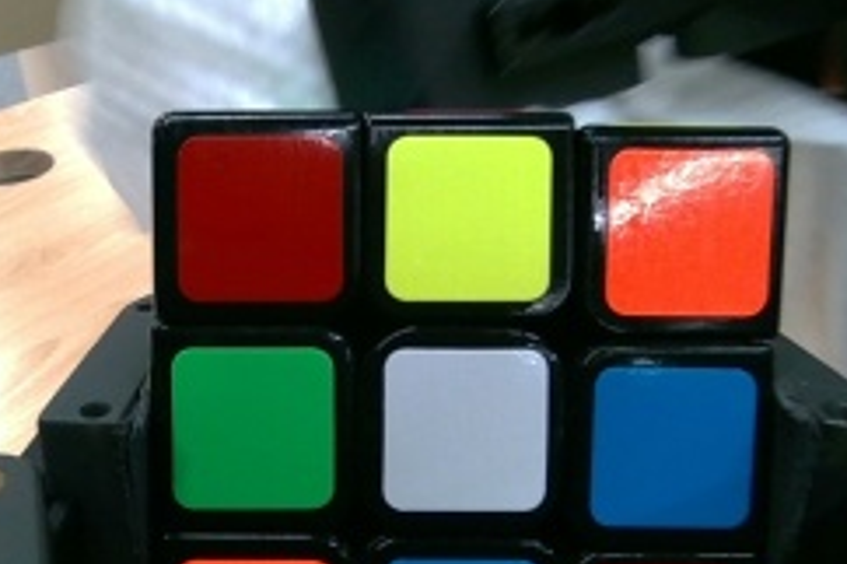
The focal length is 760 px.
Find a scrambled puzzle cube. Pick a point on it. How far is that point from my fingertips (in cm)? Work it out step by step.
Where the fingertips would meet: pixel (416, 342), depth ≈ 11.2 cm
Scrambled puzzle cube: pixel (467, 289), depth ≈ 7.1 cm
Forward = object depth − fingertip depth = 7.1 − 11.2 = -4.1 cm
Right of the fingertips ≈ 0.1 cm
Down from the fingertips ≈ -0.6 cm
Distance = √(forward² + right² + down²) = √((-4.1)² + 0.1² + (-0.6)²) = 4.1 cm
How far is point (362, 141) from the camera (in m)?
0.07
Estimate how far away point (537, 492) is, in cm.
7.1
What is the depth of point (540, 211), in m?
0.07
